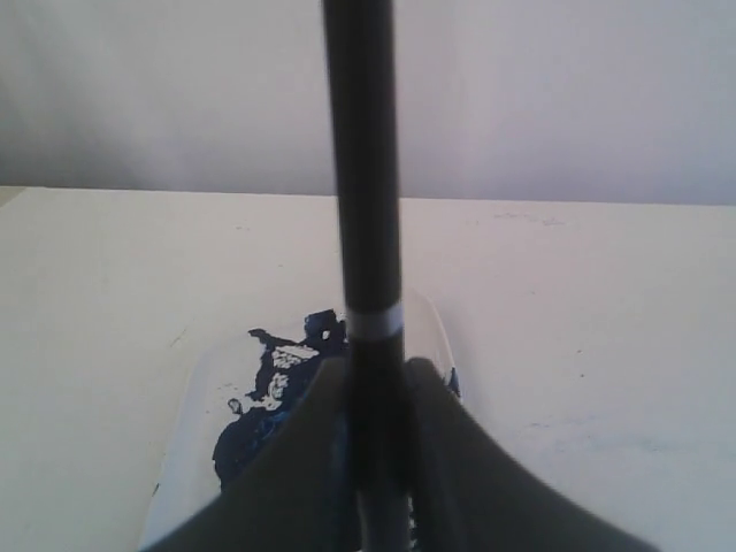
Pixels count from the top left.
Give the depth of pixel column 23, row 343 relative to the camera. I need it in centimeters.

68.3 cm or so.

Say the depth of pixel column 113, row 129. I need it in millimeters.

Around 982 mm.

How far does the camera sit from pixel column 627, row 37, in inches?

Estimated at 20.4 in.

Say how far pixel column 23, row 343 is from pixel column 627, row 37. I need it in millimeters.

Roughly 732 mm in a straight line.

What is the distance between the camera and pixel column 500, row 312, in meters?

Pixel column 500, row 312 sits about 0.494 m away.

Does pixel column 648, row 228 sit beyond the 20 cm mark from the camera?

yes

